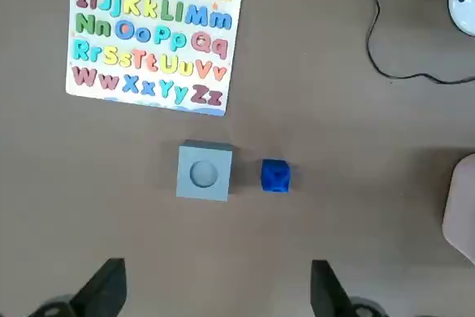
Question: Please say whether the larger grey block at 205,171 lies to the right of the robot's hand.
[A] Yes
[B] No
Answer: B

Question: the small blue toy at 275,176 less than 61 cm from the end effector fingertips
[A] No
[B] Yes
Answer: B

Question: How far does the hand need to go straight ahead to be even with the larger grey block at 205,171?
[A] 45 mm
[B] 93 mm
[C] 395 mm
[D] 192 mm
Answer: C

